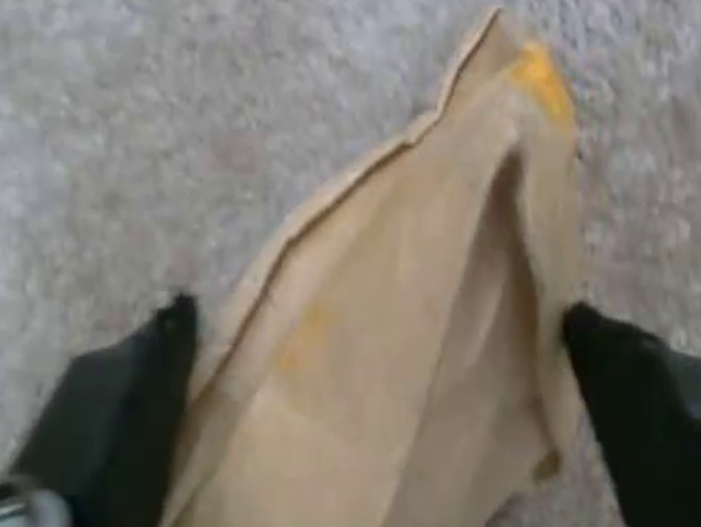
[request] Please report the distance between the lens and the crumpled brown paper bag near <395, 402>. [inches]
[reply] 4.3 inches
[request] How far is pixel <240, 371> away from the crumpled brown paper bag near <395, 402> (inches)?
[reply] 1.1 inches
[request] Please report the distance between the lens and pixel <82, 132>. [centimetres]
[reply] 17.8 centimetres
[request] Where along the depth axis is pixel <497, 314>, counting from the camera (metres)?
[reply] 0.127 metres
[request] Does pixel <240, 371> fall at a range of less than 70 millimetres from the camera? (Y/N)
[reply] N
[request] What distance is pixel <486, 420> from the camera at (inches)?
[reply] 5.0 inches
